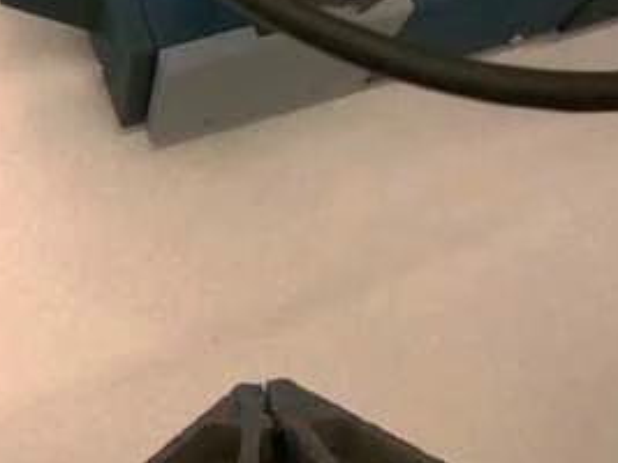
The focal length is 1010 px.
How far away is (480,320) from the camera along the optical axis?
0.453m

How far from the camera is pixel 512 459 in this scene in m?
0.440

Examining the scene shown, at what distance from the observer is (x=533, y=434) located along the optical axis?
445mm

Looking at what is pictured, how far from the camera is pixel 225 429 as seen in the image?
0.116m

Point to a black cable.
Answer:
(612, 84)

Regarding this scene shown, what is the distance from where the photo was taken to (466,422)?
44.0 cm

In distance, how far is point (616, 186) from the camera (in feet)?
1.597

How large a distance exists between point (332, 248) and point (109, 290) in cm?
9.9

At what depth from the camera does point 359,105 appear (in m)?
0.468

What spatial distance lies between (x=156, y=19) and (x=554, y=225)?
0.214 m

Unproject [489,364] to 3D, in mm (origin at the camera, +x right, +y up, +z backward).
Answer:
(78, -59, -449)

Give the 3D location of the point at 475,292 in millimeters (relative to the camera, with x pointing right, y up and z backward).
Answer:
(73, -28, -457)

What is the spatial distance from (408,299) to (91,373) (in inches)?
5.59

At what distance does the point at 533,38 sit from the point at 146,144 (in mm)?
194

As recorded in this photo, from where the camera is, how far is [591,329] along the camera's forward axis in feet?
1.523
